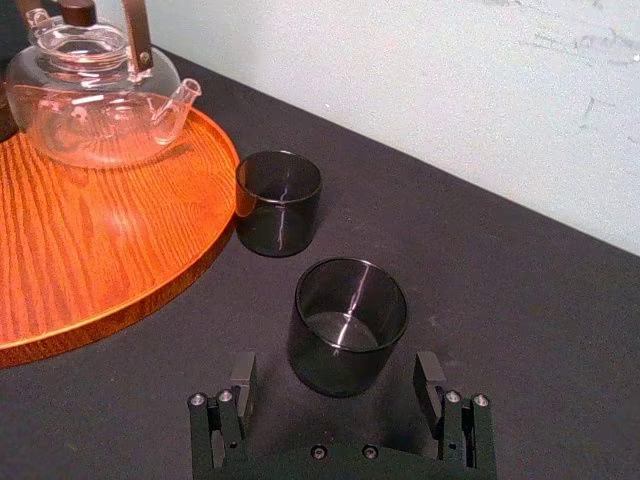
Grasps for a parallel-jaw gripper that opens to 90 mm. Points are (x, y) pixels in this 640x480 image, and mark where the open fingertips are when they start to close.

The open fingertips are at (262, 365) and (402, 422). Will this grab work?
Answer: No

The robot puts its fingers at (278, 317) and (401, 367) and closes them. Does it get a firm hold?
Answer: Yes

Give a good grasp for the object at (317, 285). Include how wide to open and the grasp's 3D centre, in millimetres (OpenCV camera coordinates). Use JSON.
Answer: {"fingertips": [[276, 307], [413, 352]], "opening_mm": 88, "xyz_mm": [13, 51, 241]}

